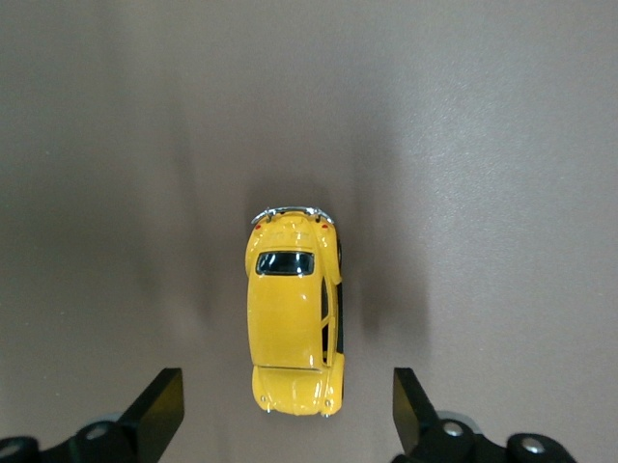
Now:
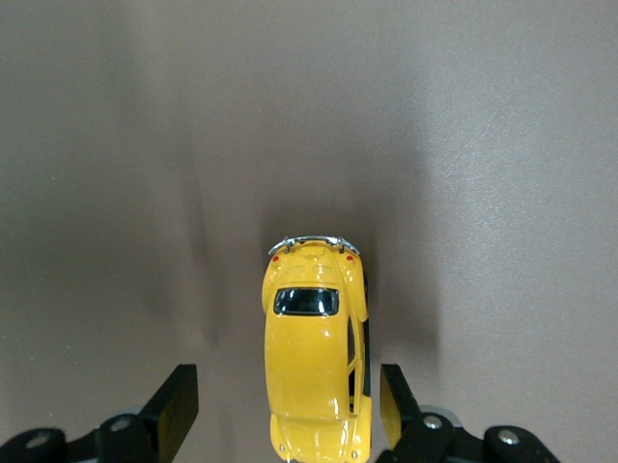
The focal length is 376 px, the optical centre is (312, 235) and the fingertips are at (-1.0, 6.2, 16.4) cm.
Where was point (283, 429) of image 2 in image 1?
[264, 380]
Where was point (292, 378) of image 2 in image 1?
[271, 331]
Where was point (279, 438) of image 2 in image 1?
[260, 389]
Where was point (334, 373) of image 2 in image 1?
[309, 327]
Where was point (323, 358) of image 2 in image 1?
[299, 312]
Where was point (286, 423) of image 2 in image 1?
[266, 375]
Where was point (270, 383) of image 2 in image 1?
[253, 337]
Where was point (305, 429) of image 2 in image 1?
[284, 380]
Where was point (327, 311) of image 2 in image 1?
[304, 271]
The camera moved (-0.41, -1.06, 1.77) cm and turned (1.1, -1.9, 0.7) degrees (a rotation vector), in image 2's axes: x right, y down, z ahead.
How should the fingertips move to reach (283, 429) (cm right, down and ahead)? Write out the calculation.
Match in image 1: (264, 380)
Lens distortion: small
Corrected for the turn = (264, 380) rotated by (-1.1, 1.9, -0.7) degrees = (278, 388)
Shift in y = 388 - 429 = -41 px
Pixels from centre = 388 - 235 = 153 px
Depth = (focal length × move down - pixels from centre × move ahead) / shift = (376 × (-1.06) - 153 × 1.77) / (-41) = (-398.56 - 270.81) / (-41) = -669.37 / (-41) = 16.3 cm
Right of the camera = (x - centre x) × depth / focal length = (283 - 312) × 16.3 / 376 = -1.3 cm
Down from the camera = (y - centre y) × depth / focal length = (429 - 235) × 16.3 / 376 = 8.4 cm
Offset = (right, down, depth) - fingertips = (-1.3, 8.4, 16.3) - (-1.0, 6.2, 16.4) = (-0.3, 2.2, -0.1) cm
Between the fingers? no
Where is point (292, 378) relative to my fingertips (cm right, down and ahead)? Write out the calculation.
Match in image 1: (271, 331)
Lens distortion: small
Corrected for the turn = (271, 331) rotated by (-1.1, 1.9, -0.7) degrees = (285, 339)
Shift in y = 339 - 378 = -39 px
Pixels from centre = 339 - 235 = 104 px
Depth = (focal length × move down - pixels from centre × move ahead) / shift = (376 × (-1.06) - 104 × 1.77) / (-39) = (-398.56 - 184.08) / (-39) = -582.64 / (-39) = 14.9 cm
Right of the camera = (x - centre x) × depth / focal length = (292 - 312) × 14.9 / 376 = -0.8 cm
Down from the camera = (y - centre y) × depth / focal length = (378 - 235) × 14.9 / 376 = 5.7 cm
Offset = (right, down, depth) - fingertips = (-0.8, 5.7, 14.9) - (-1.0, 6.2, 16.4) = (0.2, -0.5, -1.5) cm
Between the fingers? yes
